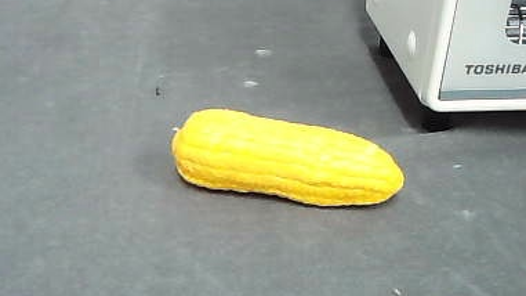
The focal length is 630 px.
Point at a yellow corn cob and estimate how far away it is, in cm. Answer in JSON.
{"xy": [227, 150], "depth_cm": 35.8}
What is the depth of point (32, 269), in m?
0.324
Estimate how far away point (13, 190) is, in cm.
38.6
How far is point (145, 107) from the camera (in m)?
0.481
